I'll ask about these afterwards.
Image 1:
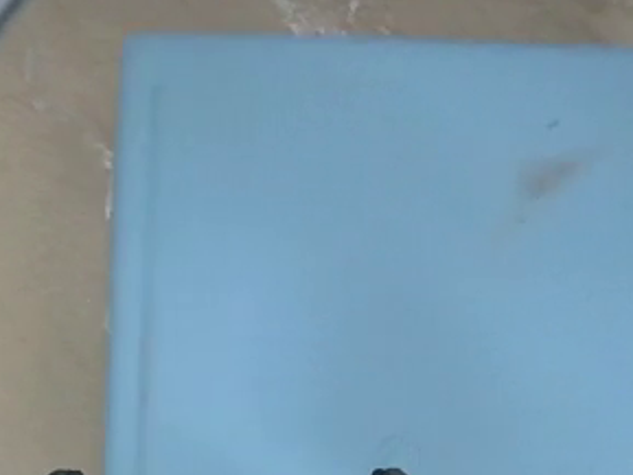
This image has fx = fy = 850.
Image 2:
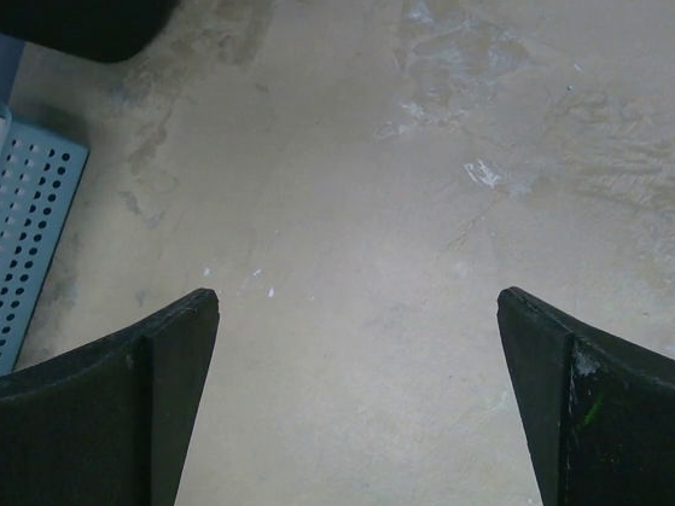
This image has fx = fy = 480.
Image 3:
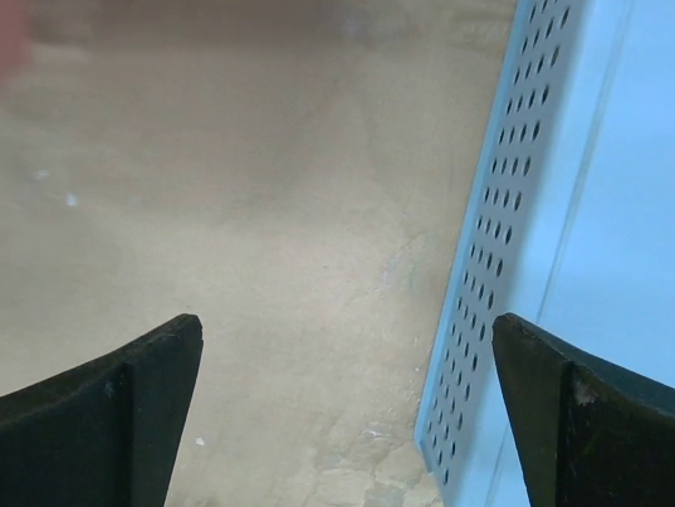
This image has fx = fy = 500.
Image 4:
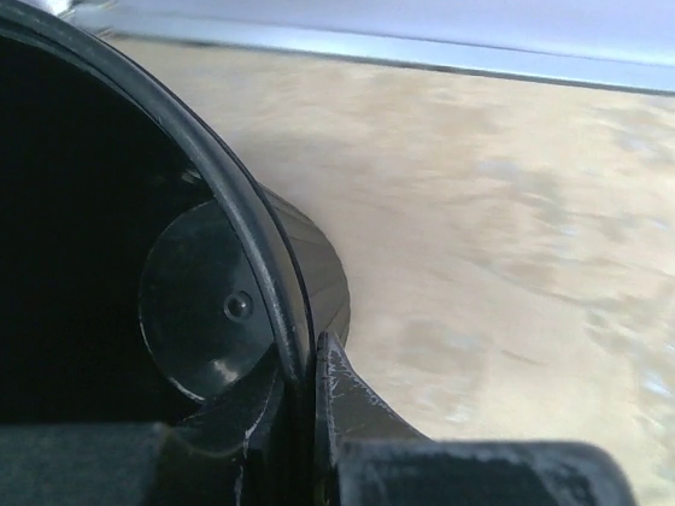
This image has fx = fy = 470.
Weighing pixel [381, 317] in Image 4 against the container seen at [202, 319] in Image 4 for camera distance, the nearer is the container seen at [202, 319] in Image 4.
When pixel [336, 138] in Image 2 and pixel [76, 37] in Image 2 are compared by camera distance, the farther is pixel [76, 37] in Image 2.
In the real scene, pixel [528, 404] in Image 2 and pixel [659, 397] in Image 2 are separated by 0.06 meters, point to point.
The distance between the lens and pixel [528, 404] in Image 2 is 0.12 meters.
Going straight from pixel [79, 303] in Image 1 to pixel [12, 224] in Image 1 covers 0.04 meters.
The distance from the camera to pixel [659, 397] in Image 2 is 0.07 meters.
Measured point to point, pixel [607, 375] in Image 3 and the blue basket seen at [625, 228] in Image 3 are 0.10 meters apart.
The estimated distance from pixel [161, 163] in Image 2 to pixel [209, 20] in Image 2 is 0.14 meters.
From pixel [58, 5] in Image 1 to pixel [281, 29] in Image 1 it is 0.09 meters.
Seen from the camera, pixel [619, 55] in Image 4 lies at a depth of 0.39 meters.
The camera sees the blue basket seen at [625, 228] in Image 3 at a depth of 0.18 meters.
